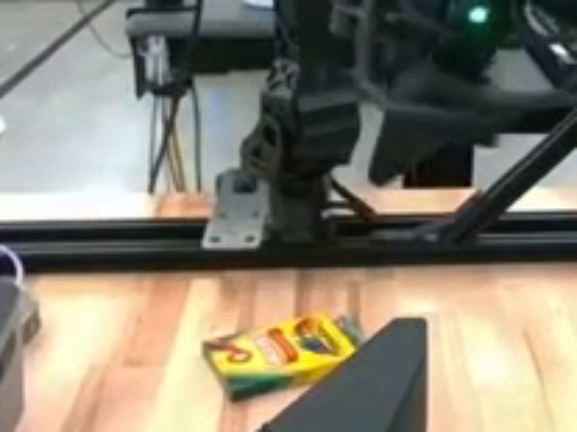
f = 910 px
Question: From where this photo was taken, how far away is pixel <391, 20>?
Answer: 54.0 cm

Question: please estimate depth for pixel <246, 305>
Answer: 75.1 cm

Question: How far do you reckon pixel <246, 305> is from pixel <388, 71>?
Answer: 27.4 cm

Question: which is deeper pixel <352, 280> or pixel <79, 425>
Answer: pixel <352, 280>

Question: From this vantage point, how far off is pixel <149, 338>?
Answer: 70.9 cm

